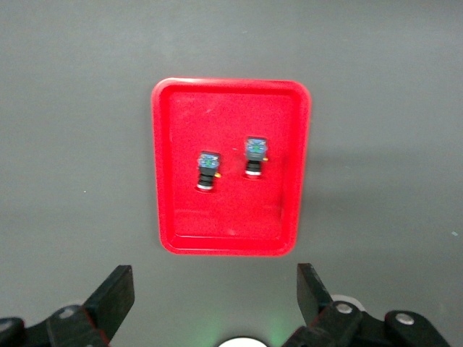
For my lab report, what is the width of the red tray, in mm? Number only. 268
